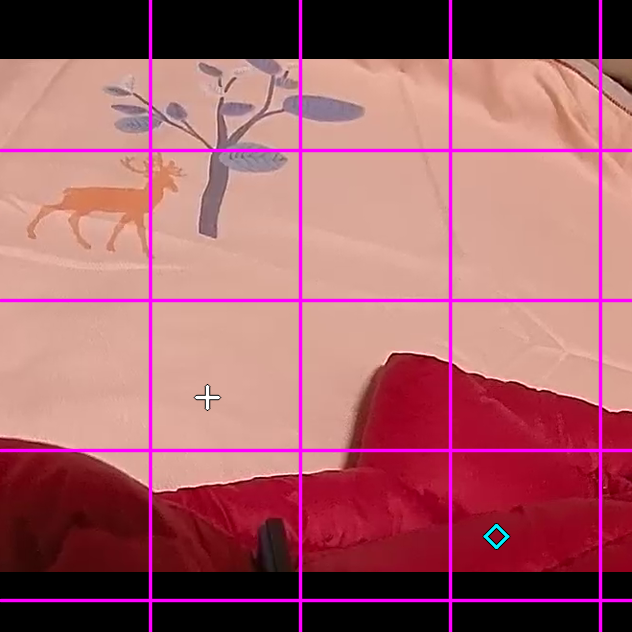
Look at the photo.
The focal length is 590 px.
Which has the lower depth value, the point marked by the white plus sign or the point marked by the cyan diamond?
The point marked by the cyan diamond
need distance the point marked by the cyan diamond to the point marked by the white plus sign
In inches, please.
4.2 inches
